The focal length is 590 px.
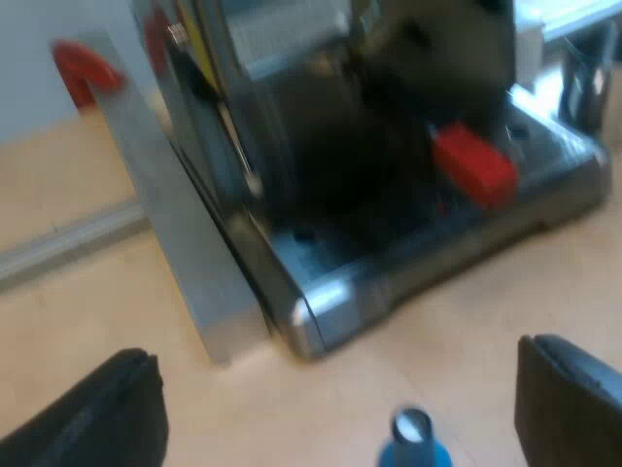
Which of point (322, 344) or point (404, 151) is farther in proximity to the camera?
point (404, 151)

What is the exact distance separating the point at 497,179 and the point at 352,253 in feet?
0.61

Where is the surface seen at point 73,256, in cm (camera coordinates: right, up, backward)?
(-24.3, -0.8, -58.7)

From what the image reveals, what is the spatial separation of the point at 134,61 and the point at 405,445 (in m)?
0.65

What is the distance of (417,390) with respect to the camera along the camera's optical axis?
443mm

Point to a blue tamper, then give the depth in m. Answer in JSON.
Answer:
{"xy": [413, 442], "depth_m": 0.346}

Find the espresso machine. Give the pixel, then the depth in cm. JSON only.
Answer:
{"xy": [320, 194], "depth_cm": 52.7}

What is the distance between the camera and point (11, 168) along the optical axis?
72.3 cm

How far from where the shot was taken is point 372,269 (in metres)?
0.46

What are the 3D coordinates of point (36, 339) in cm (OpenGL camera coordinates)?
(-25.3, -8.1, -53.2)

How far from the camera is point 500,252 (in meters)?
0.52

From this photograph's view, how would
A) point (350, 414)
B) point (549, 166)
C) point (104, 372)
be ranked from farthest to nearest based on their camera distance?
point (549, 166)
point (350, 414)
point (104, 372)

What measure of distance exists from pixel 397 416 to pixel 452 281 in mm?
182

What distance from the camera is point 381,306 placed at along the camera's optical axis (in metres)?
0.47

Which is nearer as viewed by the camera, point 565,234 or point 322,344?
point 322,344

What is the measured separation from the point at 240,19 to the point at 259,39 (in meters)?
0.01

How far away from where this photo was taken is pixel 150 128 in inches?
25.59

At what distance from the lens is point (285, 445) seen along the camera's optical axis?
428 millimetres

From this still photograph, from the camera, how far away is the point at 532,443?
0.11 metres
